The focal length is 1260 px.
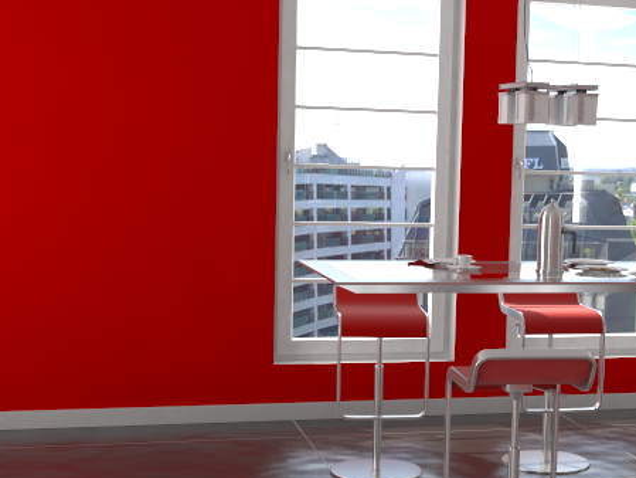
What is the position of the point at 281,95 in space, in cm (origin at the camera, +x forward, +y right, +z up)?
(672, -19, 75)

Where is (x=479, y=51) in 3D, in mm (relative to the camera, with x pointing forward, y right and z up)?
(6787, 874, 1013)

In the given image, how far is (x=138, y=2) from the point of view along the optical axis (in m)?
6.44

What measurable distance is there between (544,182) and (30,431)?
3.05 meters

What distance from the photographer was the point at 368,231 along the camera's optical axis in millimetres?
6881

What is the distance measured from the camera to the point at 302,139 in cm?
678

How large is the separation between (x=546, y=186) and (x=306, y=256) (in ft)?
4.66

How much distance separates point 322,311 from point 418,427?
2.73 feet

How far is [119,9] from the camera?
643 cm

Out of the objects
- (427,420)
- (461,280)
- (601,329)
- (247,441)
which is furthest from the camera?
(427,420)

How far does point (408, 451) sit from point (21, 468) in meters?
1.77

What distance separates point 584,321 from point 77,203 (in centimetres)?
260

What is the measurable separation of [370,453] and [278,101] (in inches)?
76.6

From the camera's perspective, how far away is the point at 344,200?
6843mm

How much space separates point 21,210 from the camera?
642 centimetres

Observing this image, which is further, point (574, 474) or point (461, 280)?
point (574, 474)

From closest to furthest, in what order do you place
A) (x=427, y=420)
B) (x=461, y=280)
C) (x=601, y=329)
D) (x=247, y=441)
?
(x=461, y=280) < (x=601, y=329) < (x=247, y=441) < (x=427, y=420)

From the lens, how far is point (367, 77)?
22.4 ft

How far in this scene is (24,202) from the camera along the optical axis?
642 cm

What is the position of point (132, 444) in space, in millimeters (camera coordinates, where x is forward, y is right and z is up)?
(6178, -888, -993)

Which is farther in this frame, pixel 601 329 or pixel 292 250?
pixel 292 250

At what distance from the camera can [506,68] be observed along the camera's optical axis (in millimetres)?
6822

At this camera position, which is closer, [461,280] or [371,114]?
[461,280]
